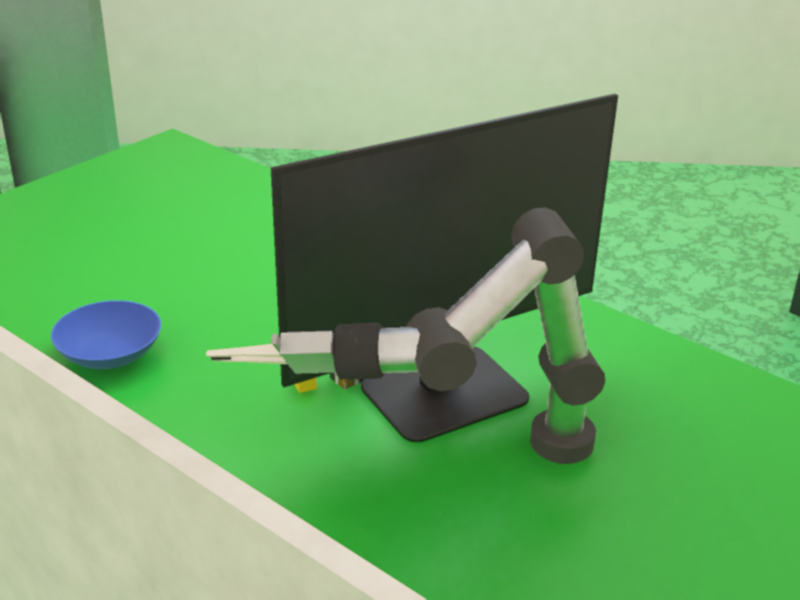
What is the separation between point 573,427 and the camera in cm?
151.2

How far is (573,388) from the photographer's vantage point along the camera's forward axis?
1.458 metres

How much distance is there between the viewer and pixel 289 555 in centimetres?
69.1

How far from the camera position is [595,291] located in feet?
10.855

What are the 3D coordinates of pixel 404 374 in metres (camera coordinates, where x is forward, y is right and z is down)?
(1.682, 0.007, 0.116)

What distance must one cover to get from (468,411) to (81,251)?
0.838 m

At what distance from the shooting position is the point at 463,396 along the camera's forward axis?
1637 mm

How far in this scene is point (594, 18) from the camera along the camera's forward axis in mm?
3827

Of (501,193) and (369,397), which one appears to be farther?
(369,397)

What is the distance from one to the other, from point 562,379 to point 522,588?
0.282 meters

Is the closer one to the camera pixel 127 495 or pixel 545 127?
pixel 127 495

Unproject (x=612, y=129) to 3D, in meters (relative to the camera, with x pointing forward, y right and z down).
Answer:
(1.561, 0.306, -0.245)

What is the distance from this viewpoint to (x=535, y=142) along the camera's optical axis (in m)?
1.499

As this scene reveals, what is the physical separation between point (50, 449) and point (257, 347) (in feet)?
1.522

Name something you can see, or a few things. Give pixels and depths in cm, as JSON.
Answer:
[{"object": "bowl", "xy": [106, 333], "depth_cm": 176.7}]

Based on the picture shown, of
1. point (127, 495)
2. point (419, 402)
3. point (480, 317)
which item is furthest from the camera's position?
point (419, 402)

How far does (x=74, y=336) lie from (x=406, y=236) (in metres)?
0.615

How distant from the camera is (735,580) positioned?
1345mm
